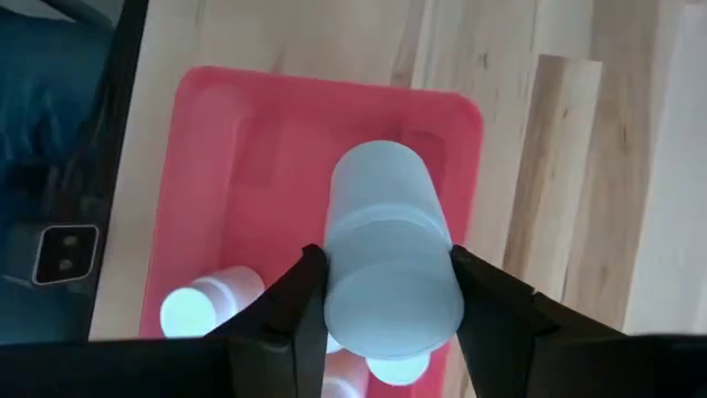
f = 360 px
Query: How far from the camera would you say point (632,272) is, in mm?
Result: approx. 248 mm
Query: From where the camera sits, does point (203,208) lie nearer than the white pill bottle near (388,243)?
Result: no
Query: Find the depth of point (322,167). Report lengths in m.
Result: approx. 0.276 m
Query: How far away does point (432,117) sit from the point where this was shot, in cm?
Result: approx. 26.7 cm
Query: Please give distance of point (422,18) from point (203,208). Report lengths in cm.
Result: approx. 22.2 cm
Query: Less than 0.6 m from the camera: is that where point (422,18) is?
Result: yes
